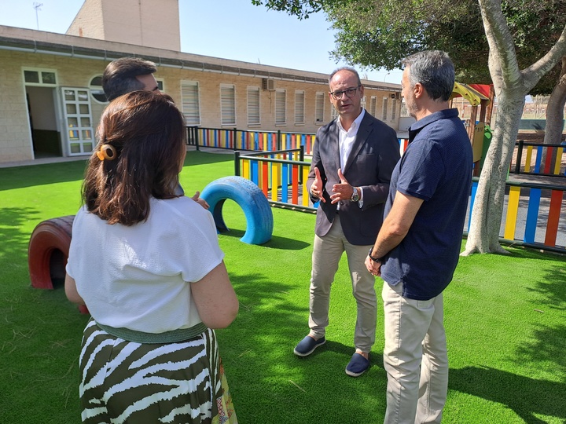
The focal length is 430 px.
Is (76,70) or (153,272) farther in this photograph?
(76,70)

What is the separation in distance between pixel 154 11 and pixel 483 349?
39.8 metres

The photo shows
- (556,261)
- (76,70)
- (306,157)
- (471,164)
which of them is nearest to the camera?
(471,164)

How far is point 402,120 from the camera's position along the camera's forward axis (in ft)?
125

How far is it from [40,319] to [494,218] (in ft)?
17.7

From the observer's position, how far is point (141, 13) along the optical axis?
35.8 meters

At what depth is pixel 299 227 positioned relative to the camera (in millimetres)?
7098

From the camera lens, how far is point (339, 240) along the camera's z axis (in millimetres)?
3104

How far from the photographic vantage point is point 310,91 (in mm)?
27906

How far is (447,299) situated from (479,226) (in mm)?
1736

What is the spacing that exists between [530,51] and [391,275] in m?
12.9

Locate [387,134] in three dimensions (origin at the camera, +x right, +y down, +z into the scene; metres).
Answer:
(0.72, -0.53, 2.97)

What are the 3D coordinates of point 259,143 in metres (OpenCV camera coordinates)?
(-0.95, -2.73, 17.09)

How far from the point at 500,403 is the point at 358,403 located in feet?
3.12

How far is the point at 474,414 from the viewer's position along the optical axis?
276cm

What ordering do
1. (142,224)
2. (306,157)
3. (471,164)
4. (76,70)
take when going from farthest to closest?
1. (76,70)
2. (306,157)
3. (471,164)
4. (142,224)

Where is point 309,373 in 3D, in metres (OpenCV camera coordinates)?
(0.19, 1.19, 3.17)

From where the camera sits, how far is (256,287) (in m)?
4.68

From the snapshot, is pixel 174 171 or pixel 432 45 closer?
pixel 174 171

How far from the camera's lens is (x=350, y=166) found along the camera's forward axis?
3.02m

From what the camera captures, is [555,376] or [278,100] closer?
[555,376]

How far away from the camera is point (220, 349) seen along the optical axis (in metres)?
3.45

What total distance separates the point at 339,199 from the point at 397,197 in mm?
822
